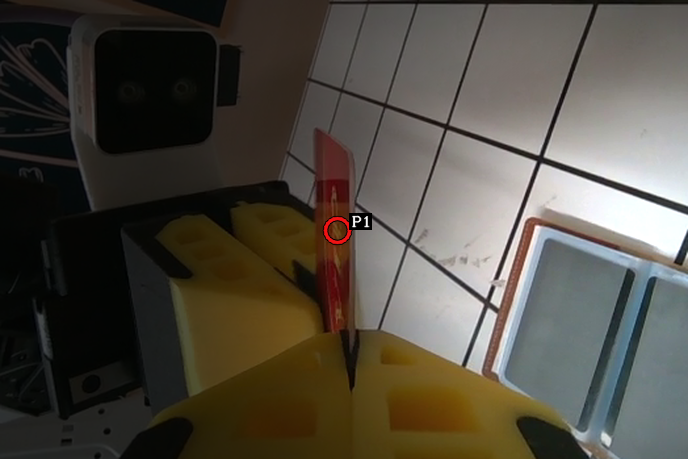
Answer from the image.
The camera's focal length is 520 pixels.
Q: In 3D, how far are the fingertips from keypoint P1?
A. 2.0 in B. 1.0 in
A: B
